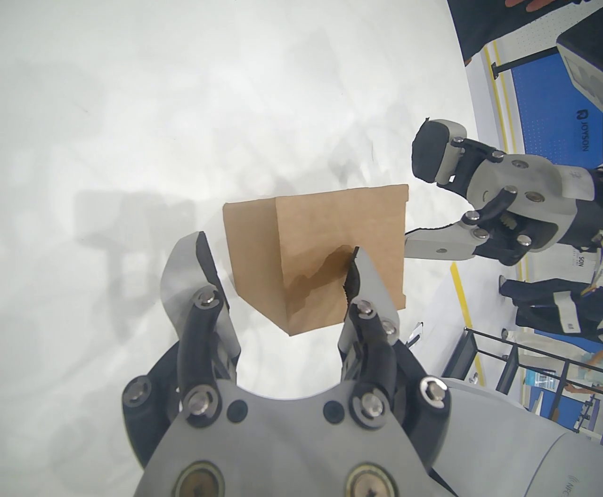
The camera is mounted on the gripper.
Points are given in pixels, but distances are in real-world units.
So how far is point 465,265 from point 291,158?
Answer:
223.4 cm
So how far is point 448,200 from point 379,262?
Answer:
36.9 cm
So how far is point 271,230 from point 414,296?
Answer:
34.6 cm
Compute the depth of point 271,230 in camera coordinates.
Answer:
11.9 cm
Ranking point 414,296 and point 422,348 by distance from the camera, which comes out farther?
Answer:
point 422,348
whether point 448,200 is farther from the viewer than point 465,265
(Y/N)
Answer:
N
Tell me the distance from the viewpoint to point 291,158.
Answer:
20.5 cm
Could you estimate how far point 379,262 is from the camera?
Answer:
14.1 cm
